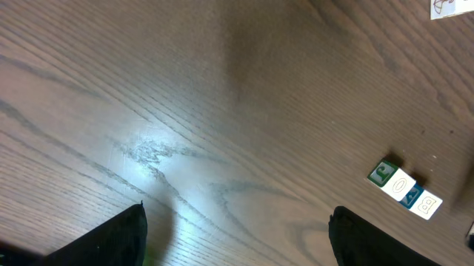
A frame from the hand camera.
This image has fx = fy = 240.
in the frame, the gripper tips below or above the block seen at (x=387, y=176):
below
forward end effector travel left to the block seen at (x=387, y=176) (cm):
15
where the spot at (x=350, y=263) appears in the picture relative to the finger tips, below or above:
below
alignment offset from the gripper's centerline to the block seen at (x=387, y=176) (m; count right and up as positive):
(0.17, -0.09)
